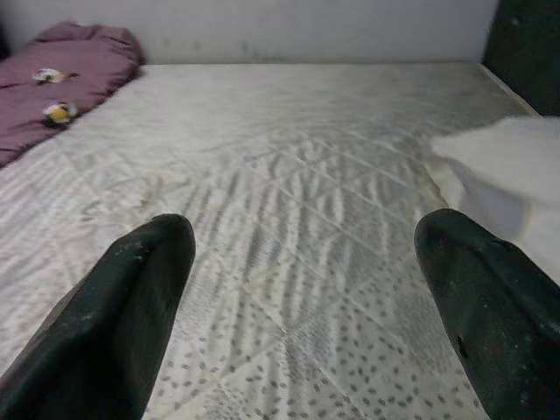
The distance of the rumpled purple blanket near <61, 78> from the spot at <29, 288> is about 93 cm.
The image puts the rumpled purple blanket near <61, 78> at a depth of 117 cm.
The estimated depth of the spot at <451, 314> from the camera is 8 cm.
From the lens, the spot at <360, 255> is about 53 cm away.
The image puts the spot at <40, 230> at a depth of 61 cm.
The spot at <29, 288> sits 51 cm from the camera.
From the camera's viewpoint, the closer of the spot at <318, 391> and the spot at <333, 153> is the spot at <318, 391>.
